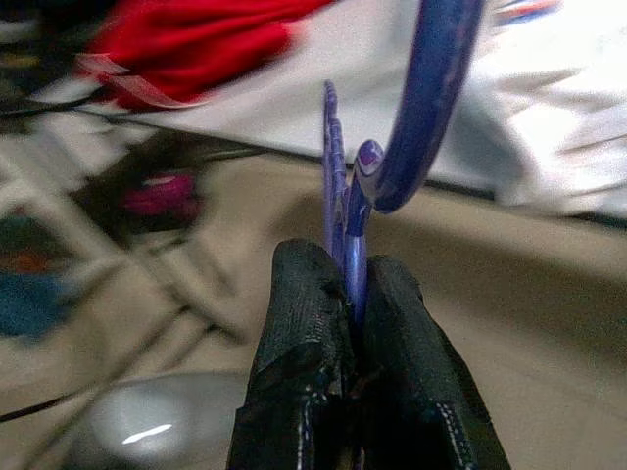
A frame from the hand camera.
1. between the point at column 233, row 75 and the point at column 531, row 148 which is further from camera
the point at column 233, row 75
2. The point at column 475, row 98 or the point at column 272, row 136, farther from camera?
the point at column 272, row 136
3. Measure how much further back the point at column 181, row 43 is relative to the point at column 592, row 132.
27.2 centimeters
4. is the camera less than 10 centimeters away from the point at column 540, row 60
no
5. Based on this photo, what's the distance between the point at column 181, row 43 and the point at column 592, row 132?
47.4 centimeters
